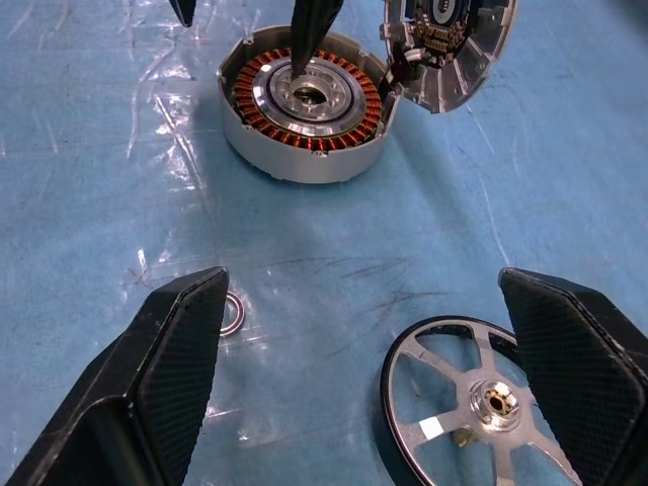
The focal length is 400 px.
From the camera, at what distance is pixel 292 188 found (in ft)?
0.68

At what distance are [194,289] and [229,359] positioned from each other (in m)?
0.09

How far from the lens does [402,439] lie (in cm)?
13.0

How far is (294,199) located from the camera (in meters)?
0.20

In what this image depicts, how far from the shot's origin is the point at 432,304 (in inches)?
7.45

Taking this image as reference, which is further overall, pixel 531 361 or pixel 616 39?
pixel 616 39

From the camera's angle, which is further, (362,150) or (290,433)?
(362,150)

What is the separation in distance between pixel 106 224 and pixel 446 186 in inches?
6.96

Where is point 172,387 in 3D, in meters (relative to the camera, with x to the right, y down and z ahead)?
(-0.026, 0.025, 0.069)

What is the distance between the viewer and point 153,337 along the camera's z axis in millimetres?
68

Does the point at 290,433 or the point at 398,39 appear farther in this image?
the point at 398,39

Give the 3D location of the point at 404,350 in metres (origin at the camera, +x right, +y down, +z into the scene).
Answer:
(0.033, 0.041, 0.154)

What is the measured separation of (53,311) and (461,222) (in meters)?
0.20

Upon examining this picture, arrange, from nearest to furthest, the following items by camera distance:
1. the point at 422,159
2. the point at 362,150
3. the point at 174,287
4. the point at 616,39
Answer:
1. the point at 174,287
2. the point at 362,150
3. the point at 422,159
4. the point at 616,39

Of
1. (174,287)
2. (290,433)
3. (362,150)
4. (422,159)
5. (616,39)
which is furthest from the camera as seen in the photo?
(616,39)

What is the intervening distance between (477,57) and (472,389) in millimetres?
128

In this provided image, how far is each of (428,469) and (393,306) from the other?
2.63 inches

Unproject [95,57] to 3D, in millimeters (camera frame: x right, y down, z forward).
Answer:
(-131, -110, 229)

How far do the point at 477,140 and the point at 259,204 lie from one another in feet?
0.48

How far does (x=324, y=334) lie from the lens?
0.17 meters

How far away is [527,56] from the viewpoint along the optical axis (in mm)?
313

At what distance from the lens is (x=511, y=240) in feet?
0.71

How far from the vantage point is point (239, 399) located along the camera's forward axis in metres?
0.15
